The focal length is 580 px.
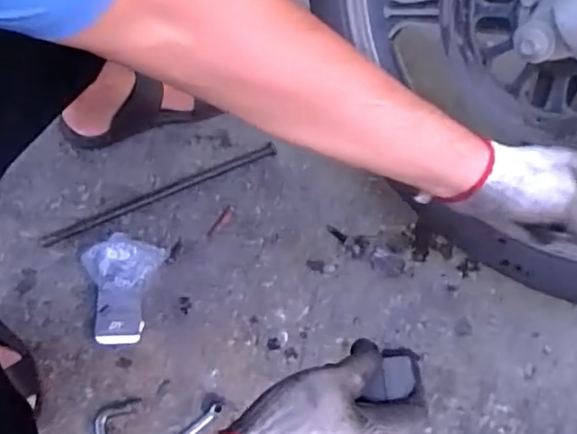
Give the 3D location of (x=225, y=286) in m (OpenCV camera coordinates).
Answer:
(-0.084, 0.092, 0.770)

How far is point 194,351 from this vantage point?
0.751m

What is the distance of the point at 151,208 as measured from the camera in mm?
808

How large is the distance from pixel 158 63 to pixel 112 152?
0.531 meters

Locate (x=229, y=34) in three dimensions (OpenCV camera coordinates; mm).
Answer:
(-34, -104, 331)

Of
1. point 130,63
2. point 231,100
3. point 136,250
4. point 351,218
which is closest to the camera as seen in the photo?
point 130,63

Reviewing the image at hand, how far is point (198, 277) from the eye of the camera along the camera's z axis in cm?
77.6

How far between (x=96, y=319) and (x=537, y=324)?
1.880 ft

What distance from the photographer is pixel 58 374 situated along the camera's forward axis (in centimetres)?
74.4

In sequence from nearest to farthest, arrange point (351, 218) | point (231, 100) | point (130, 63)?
point (130, 63) < point (231, 100) < point (351, 218)

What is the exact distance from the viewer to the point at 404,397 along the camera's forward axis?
0.396 meters

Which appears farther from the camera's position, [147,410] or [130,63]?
[147,410]

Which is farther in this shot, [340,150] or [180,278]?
[180,278]

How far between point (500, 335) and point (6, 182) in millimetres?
716

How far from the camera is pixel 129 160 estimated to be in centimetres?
83.4

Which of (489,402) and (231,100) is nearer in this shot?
(231,100)

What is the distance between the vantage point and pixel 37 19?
0.278 meters

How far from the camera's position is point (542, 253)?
23.70 inches

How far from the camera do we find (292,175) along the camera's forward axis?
2.683 feet

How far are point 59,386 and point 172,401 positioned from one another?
147 millimetres

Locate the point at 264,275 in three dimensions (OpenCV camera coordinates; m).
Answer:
(-0.032, 0.079, 0.777)

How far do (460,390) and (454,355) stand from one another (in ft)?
0.145

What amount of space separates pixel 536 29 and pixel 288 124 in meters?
0.199
